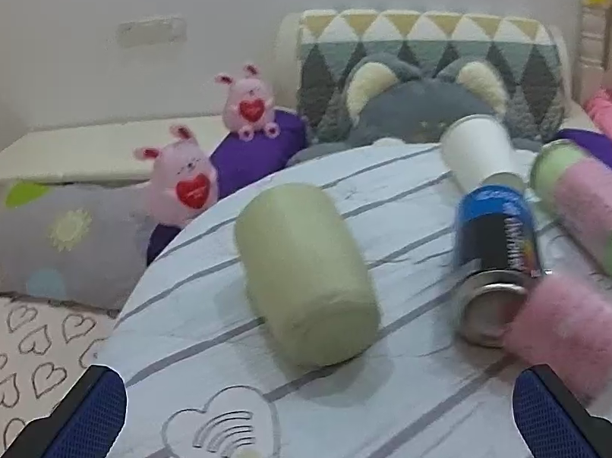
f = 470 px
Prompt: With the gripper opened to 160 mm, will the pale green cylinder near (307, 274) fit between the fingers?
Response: Yep.

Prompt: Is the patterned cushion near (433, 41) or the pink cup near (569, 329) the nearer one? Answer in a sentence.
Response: Checking the patterned cushion near (433, 41) against the pink cup near (569, 329), the one with less depth is the pink cup.

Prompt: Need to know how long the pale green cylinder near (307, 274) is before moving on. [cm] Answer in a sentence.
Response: The true length of the pale green cylinder near (307, 274), not its pixel size, is 12.0 cm.

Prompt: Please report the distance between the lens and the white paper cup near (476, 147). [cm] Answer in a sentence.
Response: The white paper cup near (476, 147) has a depth from the camera of 40.6 cm.

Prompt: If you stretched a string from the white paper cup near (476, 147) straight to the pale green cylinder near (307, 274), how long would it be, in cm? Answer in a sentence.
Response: The straight-line distance between the white paper cup near (476, 147) and the pale green cylinder near (307, 274) is 23.3 cm.

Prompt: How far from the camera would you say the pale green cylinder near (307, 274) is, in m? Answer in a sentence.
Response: The pale green cylinder near (307, 274) has a depth from the camera of 0.260 m.

